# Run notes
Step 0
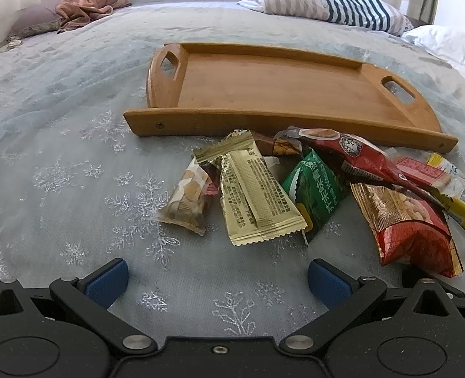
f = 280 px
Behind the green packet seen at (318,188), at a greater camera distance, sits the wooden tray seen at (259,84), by 16 centimeters.
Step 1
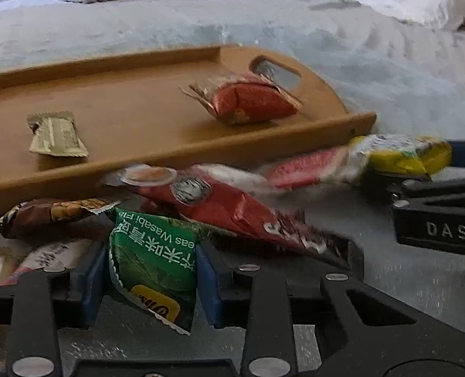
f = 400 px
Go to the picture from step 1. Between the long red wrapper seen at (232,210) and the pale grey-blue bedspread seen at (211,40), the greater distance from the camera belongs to the pale grey-blue bedspread.
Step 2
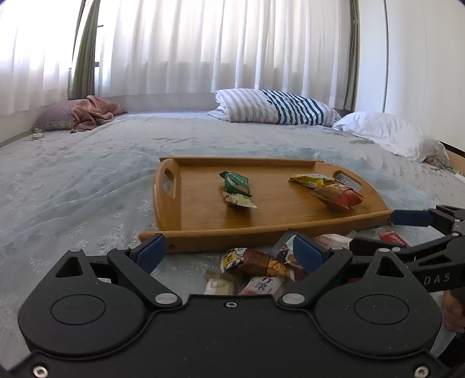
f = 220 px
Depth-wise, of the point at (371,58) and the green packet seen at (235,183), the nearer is the green packet seen at (235,183).
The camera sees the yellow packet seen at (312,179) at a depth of 36 centimeters.
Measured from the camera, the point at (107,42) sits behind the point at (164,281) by 107 centimeters.
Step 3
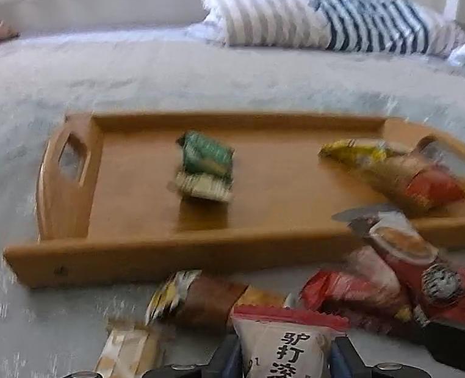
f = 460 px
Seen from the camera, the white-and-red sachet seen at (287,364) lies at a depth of 13 centimeters.
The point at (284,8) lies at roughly 125 centimeters from the camera.
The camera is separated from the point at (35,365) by 18 centimeters.
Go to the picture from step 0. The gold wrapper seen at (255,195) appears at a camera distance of 15 centimeters.
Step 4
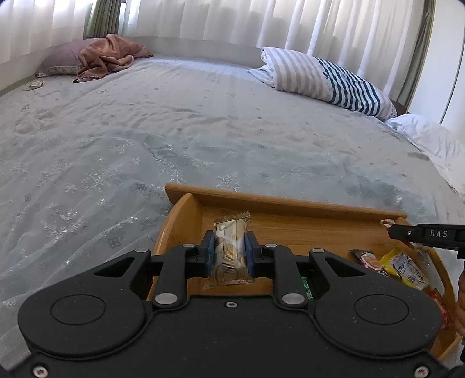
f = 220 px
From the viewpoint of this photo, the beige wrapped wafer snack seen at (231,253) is 13 centimeters away.
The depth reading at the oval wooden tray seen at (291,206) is 24 centimeters.
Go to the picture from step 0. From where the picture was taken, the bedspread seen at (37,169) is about 20 centimeters away.
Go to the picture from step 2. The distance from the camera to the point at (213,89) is 158 centimeters.
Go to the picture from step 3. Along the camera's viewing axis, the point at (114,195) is 33 centimeters out.
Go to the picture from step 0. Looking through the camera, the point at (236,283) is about 14 centimeters away.
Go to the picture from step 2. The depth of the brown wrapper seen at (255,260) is 18 centimeters.
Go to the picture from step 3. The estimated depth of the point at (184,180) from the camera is 32 centimeters.
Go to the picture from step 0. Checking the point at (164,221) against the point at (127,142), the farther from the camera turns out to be the point at (127,142).
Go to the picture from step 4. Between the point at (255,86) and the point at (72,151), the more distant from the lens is the point at (255,86).
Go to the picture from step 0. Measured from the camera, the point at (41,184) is 18 centimeters away.
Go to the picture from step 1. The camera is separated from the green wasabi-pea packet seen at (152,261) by 14 centimeters.
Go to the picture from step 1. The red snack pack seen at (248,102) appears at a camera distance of 32 centimeters.
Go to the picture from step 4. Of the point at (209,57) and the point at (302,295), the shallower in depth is the point at (302,295).
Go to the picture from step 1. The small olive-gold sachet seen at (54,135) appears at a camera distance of 28 centimeters.
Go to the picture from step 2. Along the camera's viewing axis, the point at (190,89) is 157 centimeters out.
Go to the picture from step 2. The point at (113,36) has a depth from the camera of 123 centimeters.
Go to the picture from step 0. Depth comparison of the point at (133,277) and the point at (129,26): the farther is the point at (129,26).
